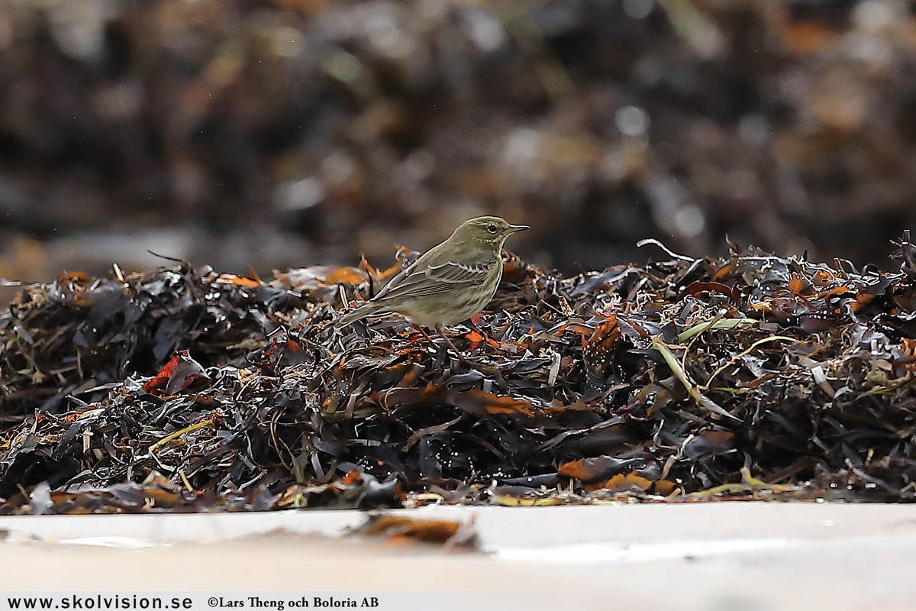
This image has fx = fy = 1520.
Of pixel (730, 457) and the small bird, the one with the larger depth is the small bird.
The scene depth at the red leaf fragment at (175, 375) is 114cm.
In the real scene, the red leaf fragment at (175, 375) and the small bird at (446, 279) are separated by 22cm, point to point.
A straight line from pixel (730, 457) to pixel (202, 289) would be 51cm long.
The direct distance between pixel (547, 425) and pixel (519, 397) works out to 3cm.
Pixel (519, 397) appears at a camera distance of 102cm.
The image puts pixel (547, 425) at a depth of 102cm.
Looking through the camera, pixel (202, 289) is about 129cm away.
